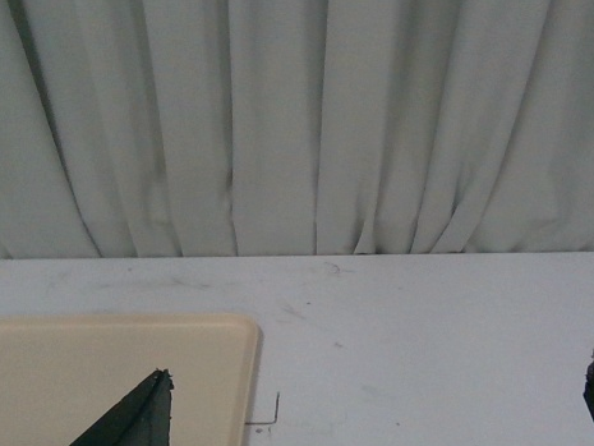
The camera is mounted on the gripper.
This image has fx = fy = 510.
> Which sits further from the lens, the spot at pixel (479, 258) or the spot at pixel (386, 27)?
It would be the spot at pixel (479, 258).
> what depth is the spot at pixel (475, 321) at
About 527 mm.
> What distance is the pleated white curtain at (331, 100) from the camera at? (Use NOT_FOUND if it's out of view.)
The camera is 535 mm from the pleated white curtain at (331, 100).
